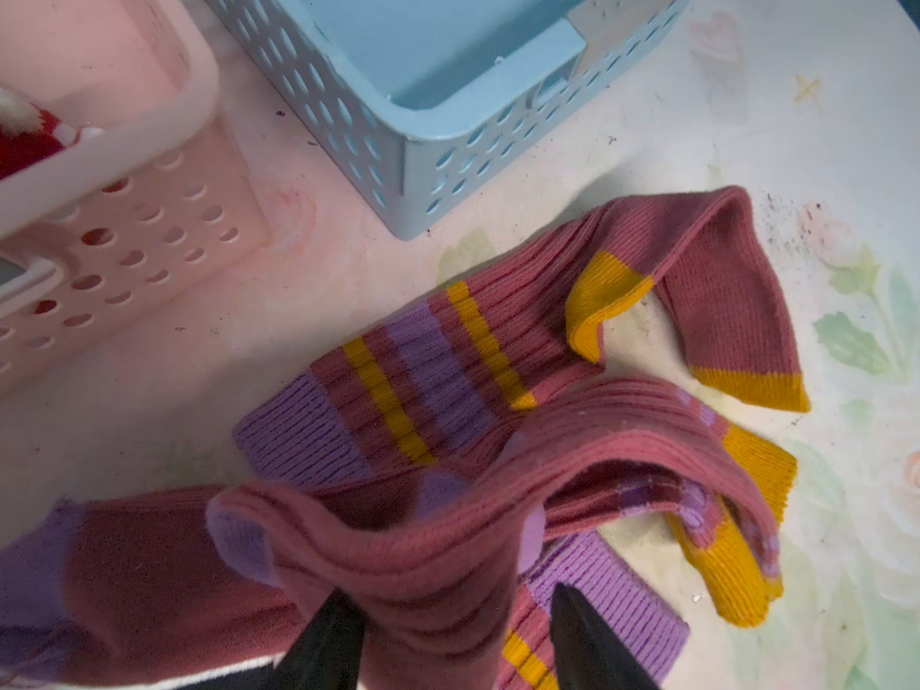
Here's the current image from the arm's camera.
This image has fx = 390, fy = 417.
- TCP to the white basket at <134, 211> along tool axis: 2.0 in
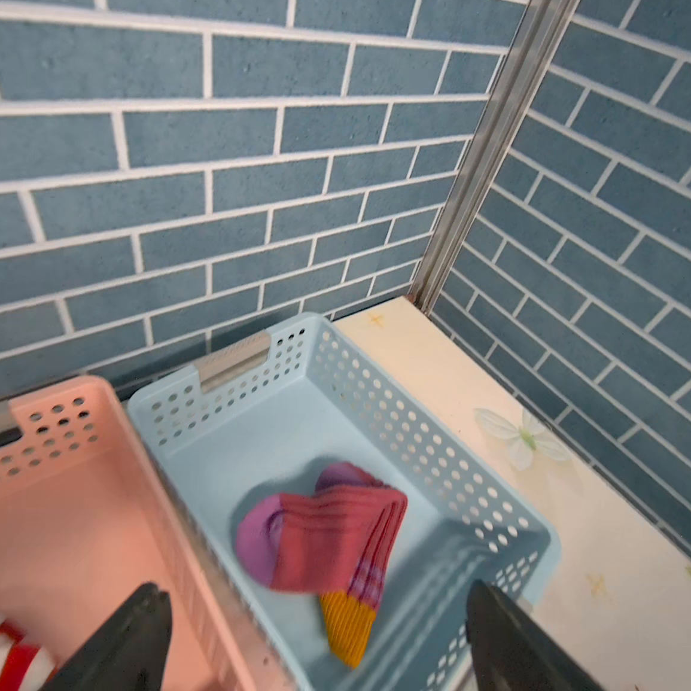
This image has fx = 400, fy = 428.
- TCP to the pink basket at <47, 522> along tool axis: 6.5 in
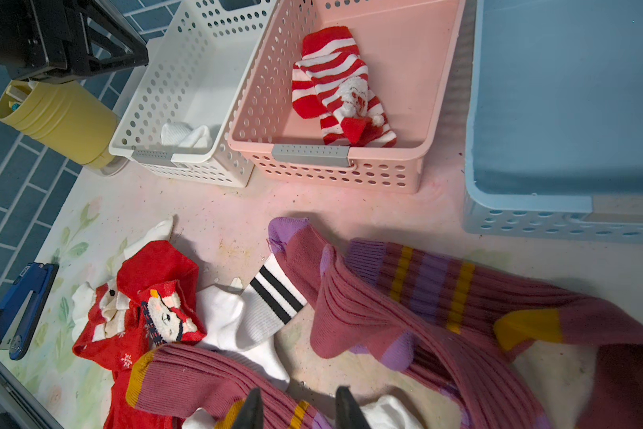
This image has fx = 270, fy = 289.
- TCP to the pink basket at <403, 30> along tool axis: 15.1 in
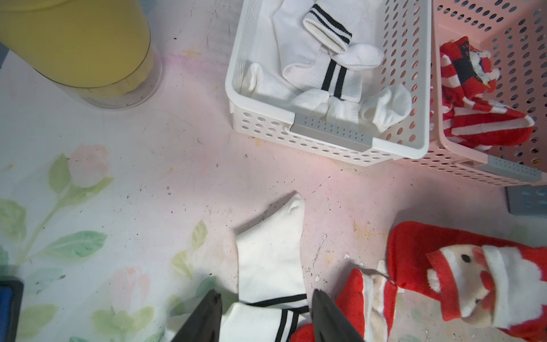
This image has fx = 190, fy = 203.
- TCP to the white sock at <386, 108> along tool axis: 6.9 in
